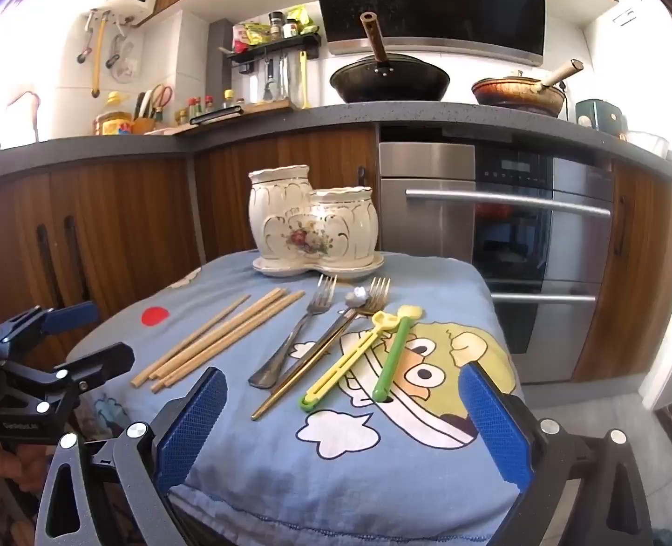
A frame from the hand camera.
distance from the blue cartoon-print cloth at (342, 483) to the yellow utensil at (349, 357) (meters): 0.10
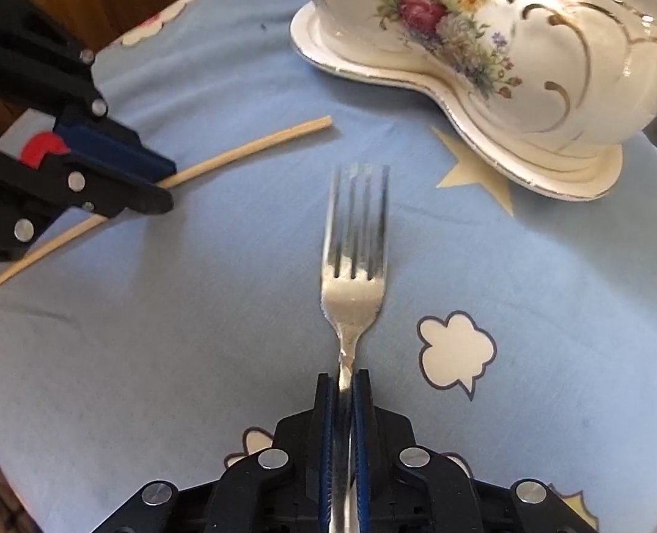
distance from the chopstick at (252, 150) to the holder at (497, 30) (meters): 0.11
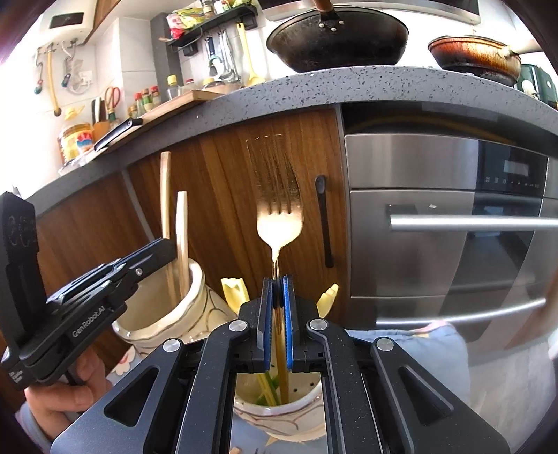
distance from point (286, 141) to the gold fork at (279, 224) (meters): 0.18
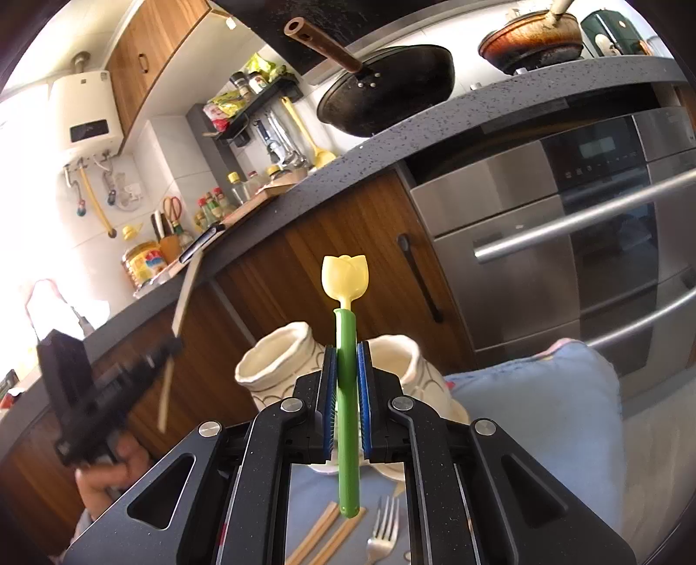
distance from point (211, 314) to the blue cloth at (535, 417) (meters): 0.61
